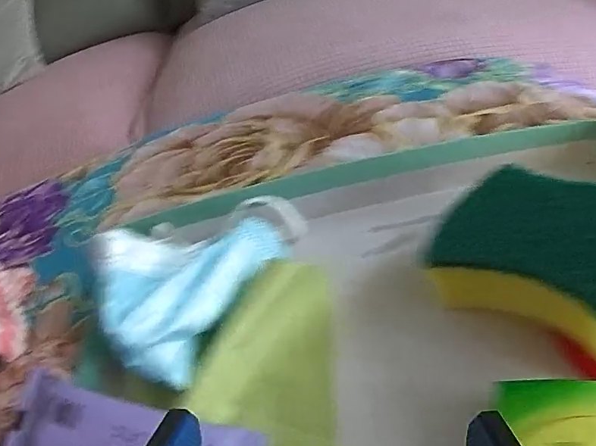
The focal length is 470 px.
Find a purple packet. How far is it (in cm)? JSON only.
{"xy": [74, 432], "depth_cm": 15.6}
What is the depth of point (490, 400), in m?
0.175
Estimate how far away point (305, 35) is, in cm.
49.8
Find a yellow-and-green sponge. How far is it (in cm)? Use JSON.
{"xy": [584, 258], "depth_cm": 14.7}
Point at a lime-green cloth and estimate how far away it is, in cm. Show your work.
Pixel: (264, 374)
Endpoints: (181, 395), (333, 380)
Size in the image = sqrt((333 - 181)^2 + (395 - 380)^2) = 153 px
True size: about 6.4 cm
Depth = focal length * true size / size in the image = 470 * 6.4 / 153 = 19.7 cm
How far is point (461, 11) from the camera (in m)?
0.487
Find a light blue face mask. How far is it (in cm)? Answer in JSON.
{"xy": [162, 292], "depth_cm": 17.6}
